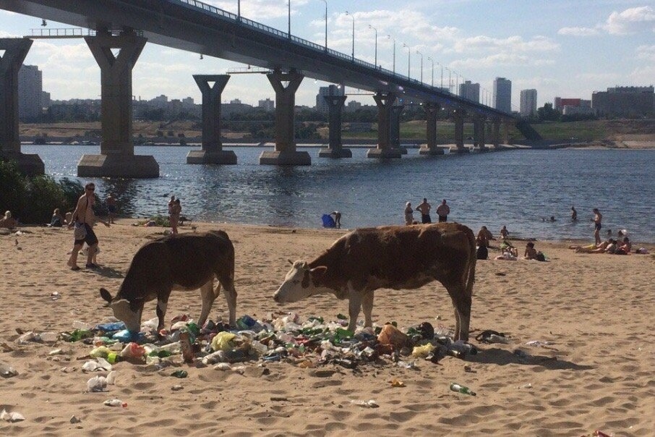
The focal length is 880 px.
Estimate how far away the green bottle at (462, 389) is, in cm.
860.9
